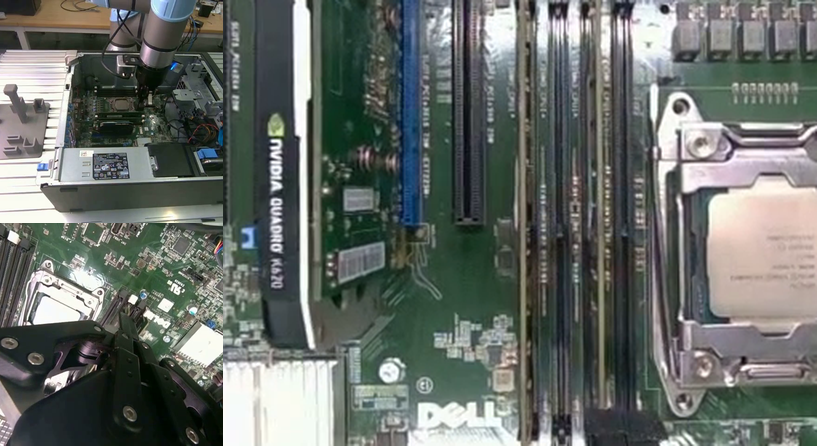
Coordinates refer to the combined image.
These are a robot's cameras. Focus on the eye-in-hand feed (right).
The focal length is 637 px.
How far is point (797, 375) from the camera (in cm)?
20.0
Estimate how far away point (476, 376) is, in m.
0.202
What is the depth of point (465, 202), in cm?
19.7
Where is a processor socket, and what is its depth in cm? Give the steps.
Location: (771, 255)
Edge pixels: (768, 123), (774, 385)
Apparent size = sqrt((774 - 768)^2 + (385 - 123)^2) = 262 px
Real size ≈ 8.3 cm
Distance = focal length * real size / apparent size = 637 * 8.3 / 262 = 20.2 cm
